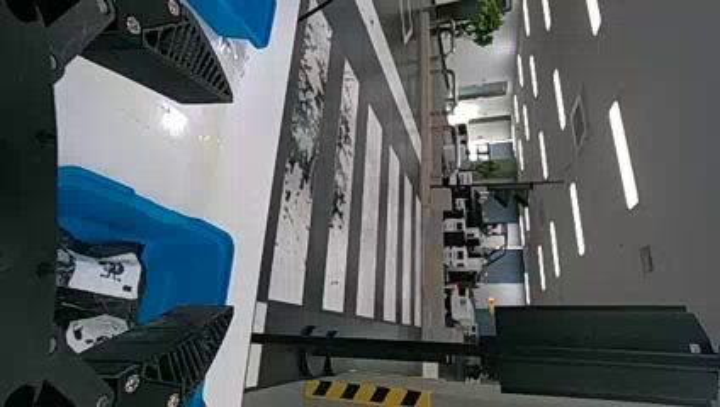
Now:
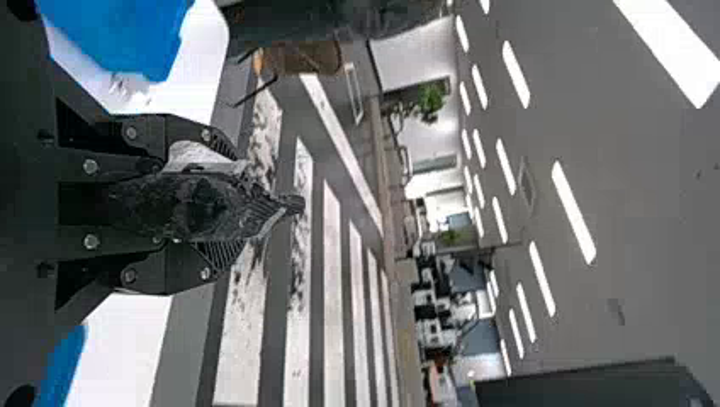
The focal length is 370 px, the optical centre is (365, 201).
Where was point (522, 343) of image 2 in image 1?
[545, 277]
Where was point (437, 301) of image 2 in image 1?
[467, 229]
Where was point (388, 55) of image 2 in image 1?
out of view
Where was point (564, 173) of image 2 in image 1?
[621, 115]
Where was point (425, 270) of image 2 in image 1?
[459, 199]
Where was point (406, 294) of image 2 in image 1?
[438, 220]
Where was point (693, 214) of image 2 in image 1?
out of view
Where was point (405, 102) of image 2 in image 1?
[458, 20]
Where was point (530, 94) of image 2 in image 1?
[601, 20]
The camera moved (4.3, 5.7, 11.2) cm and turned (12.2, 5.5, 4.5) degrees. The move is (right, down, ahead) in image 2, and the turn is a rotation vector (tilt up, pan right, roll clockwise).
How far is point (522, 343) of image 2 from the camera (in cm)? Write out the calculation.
Match in image 1: (545, 277)
Lens distortion: small
Without the rotation = (545, 277) rotated by (-12.2, -5.5, -4.5) degrees = (521, 345)
Parallax in y = 345 - 343 = 2 px, too small to triangulate
Depth ≈ 867.2 cm
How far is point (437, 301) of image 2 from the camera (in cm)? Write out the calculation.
Match in image 1: (467, 229)
Lens distortion: small
Without the rotation = (467, 229) rotated by (-12.2, -5.5, -4.5) degrees = (438, 302)
Parallax in x = 438 - 437 = 1 px, too small to triangulate
Depth ≈ 1007.7 cm
